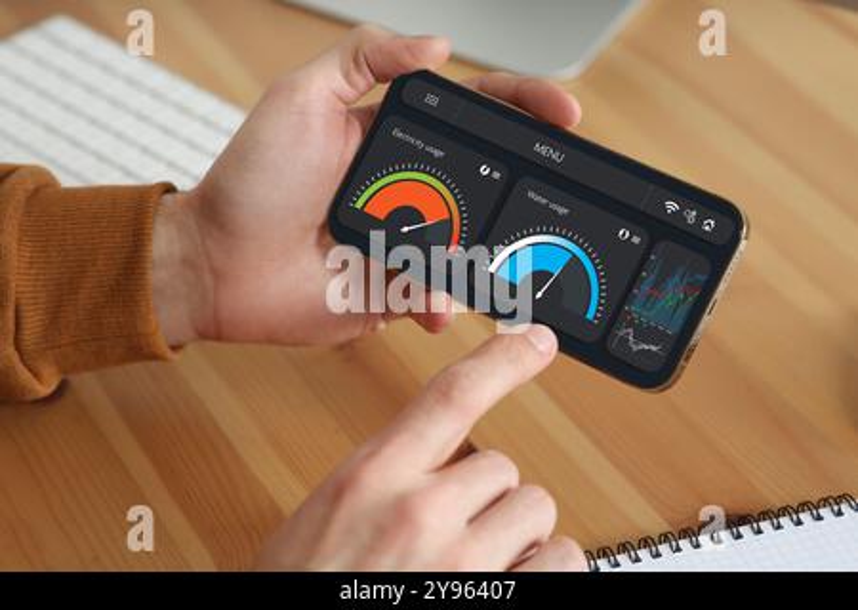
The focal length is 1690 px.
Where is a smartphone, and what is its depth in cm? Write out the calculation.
Location: (546, 223)
Endpoints: (367, 140), (714, 304)
Apparent size = √((714 − 367)² + (304 − 140)²) = 384 px
Physical size ≈ 14.0 cm
Depth = focal length × physical size / apparent size = 1690 × 14.0 / 384 = 61.6 cm
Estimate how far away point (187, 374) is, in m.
0.652
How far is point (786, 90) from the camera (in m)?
0.775
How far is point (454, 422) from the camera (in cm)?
53.7
